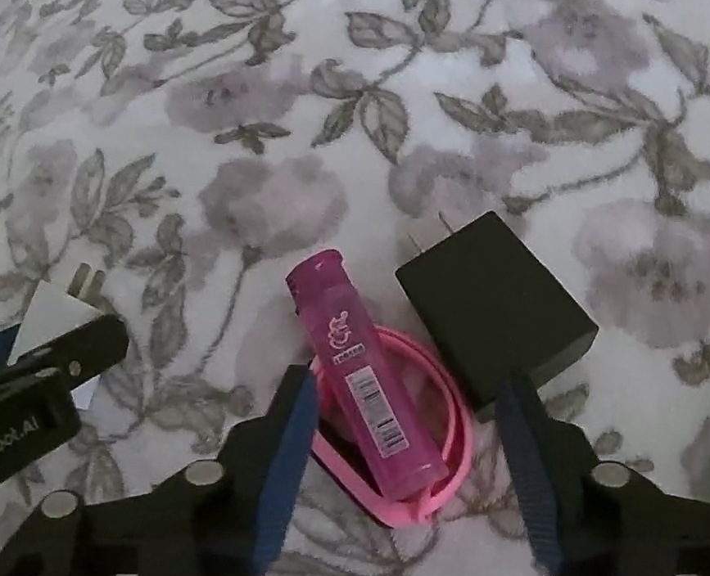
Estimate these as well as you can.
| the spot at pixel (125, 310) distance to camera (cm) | 21 |
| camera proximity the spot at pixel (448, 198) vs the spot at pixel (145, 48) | spot at pixel (448, 198) |
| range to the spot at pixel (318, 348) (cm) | 15 |
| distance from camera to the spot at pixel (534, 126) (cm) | 19 |
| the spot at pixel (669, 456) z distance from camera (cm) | 13 |
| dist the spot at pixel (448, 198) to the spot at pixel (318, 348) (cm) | 8 |
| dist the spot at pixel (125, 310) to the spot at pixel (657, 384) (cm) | 21 |
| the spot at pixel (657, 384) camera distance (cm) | 14 |
